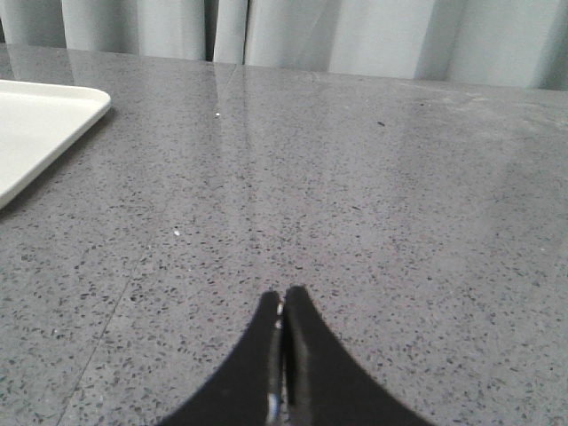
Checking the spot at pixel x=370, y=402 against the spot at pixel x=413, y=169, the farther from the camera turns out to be the spot at pixel x=413, y=169.
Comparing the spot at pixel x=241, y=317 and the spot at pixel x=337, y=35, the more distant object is the spot at pixel x=337, y=35.
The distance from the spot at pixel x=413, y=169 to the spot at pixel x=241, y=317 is 0.211 metres.
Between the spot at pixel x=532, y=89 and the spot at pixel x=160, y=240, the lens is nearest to the spot at pixel x=160, y=240.
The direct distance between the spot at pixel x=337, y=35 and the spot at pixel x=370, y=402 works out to 0.621 metres.
